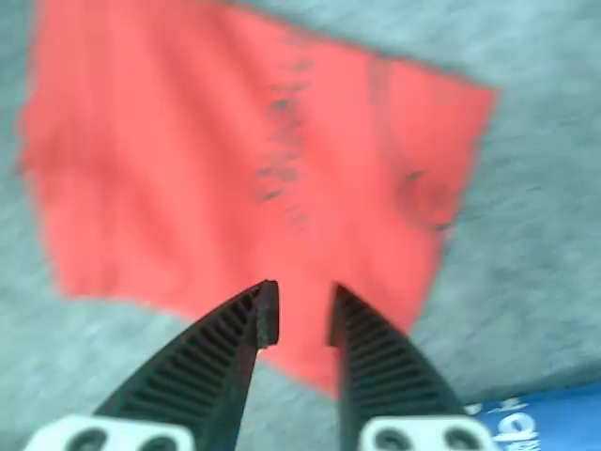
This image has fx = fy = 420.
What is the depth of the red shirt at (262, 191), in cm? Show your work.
True span ≈ 19.4 cm
Endpoints: (23, 112), (439, 251)
Span in the image = √((439 - 23)² + (251 - 112)²) = 439 px
Depth = focal length · true span / span in the image = 420 · 19.4 / 439 = 18.6 cm
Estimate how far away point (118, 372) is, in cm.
23.0
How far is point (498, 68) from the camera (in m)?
0.175
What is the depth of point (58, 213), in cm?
19.4
